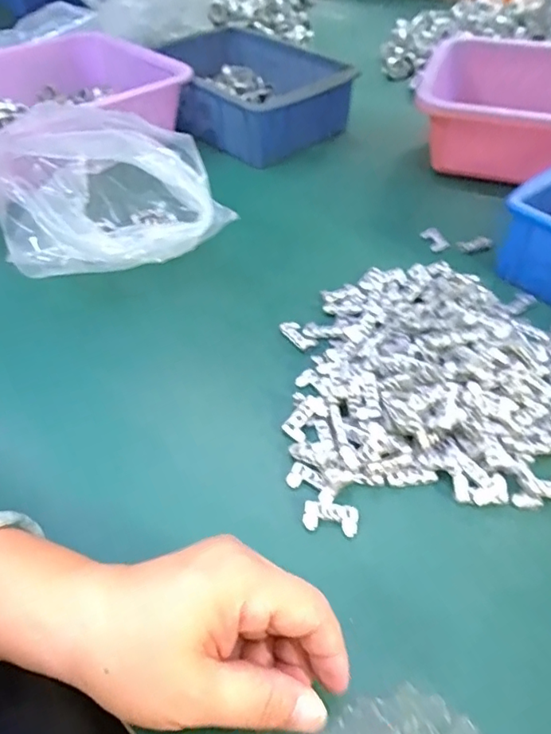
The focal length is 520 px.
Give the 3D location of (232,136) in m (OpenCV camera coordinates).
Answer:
(-0.049, -0.263, 0.595)

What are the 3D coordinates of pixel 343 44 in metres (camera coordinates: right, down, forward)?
(0.131, -0.617, 0.999)

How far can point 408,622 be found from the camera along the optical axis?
0.888 feet

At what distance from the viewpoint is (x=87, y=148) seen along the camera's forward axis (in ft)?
1.484

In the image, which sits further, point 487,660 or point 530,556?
point 530,556

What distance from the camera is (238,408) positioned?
14.64 inches

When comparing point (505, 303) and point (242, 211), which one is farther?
point (242, 211)

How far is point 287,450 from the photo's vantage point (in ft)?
1.104

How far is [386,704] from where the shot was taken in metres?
0.244

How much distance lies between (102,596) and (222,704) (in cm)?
6.2

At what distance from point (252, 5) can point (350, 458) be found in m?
0.920

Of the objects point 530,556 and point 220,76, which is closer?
point 530,556

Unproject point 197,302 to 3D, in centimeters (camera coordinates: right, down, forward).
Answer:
(-6.5, -5.4, 43.8)

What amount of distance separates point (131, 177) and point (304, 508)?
14.03 inches

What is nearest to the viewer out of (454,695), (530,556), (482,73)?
(454,695)

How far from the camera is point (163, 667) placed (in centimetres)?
19.2

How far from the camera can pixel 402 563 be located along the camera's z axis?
0.291 meters

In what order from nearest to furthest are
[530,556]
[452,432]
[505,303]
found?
1. [530,556]
2. [452,432]
3. [505,303]

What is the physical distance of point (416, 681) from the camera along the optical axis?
25.1 cm

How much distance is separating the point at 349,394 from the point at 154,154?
0.258 meters

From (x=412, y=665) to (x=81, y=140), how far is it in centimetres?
45.0

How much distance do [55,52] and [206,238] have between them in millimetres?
385

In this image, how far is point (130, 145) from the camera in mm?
443
